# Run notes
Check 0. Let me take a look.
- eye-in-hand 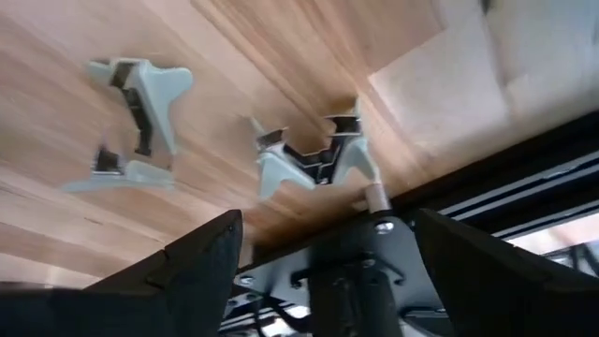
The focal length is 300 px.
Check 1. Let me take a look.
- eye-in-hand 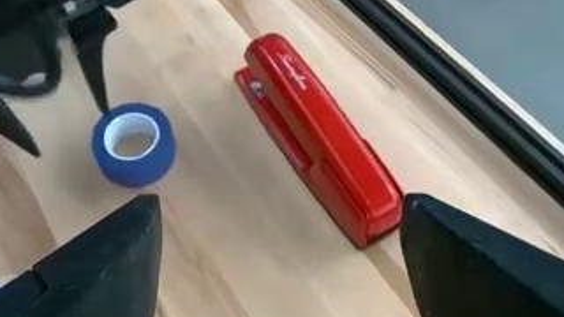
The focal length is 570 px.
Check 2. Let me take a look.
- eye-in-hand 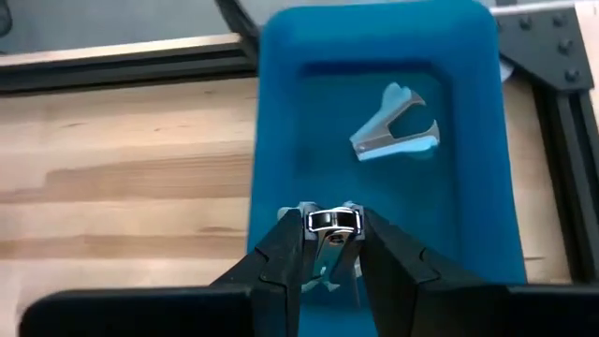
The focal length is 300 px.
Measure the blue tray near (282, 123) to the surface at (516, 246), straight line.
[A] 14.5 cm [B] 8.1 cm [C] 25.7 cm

[A]

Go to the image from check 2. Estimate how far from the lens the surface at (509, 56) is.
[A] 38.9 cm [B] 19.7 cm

[B]

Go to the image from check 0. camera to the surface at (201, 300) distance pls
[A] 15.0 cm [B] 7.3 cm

[B]

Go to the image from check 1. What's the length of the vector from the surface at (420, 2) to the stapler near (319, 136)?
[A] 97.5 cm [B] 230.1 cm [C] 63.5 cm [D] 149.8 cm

[D]

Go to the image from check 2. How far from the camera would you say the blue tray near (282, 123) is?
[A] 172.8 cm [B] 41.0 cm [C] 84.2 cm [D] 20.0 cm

[D]

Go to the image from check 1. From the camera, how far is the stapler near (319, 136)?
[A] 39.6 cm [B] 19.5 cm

[A]

